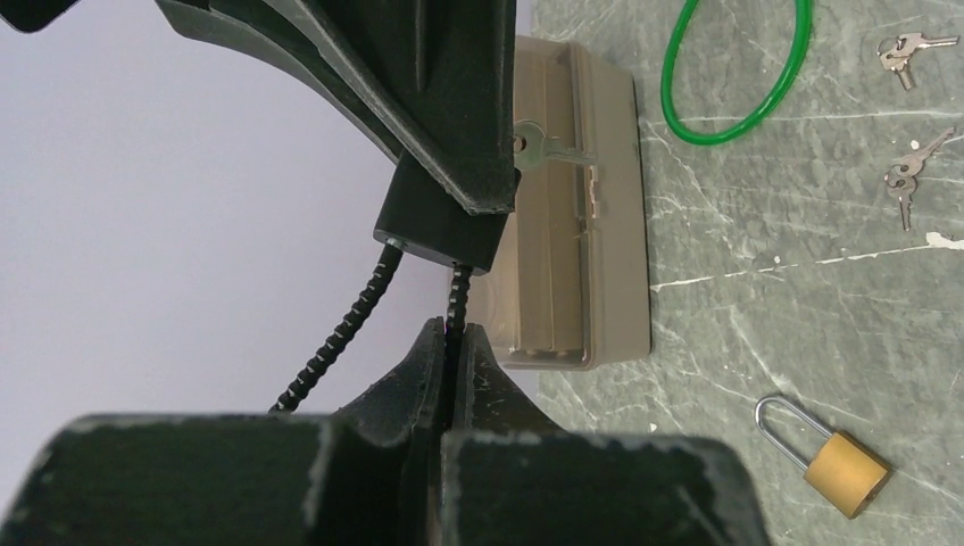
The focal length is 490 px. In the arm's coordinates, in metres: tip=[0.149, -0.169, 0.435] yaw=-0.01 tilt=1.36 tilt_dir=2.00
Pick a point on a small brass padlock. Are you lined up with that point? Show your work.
Small brass padlock: at (845, 472)
Where the gripper would land if it went straight down: right of the picture
Offset right in the picture ≈ -0.115 m
Offset up in the picture ≈ -0.090 m
Picture right, in the arm's axes = (cos(yaw), sin(yaw)) = (cos(-0.01), sin(-0.01)) = (1.000, -0.010)
Picture up, in the arm's axes = (-sin(yaw), cos(yaw)) = (0.010, 1.000)
Move = offset right × picture right + offset up × picture up = -0.115 × (1.000, -0.010) + (-0.090) × (0.010, 1.000) = (-0.116, -0.089) m
Goal = tip + move = (0.149, -0.169) + (-0.116, -0.089) = (0.033, -0.258) m
Length of the move = √((-0.116)² + (-0.089)²) = 0.146 m
Lined up (within 0.02 m)? 0.146 ≥ 0.02, so no
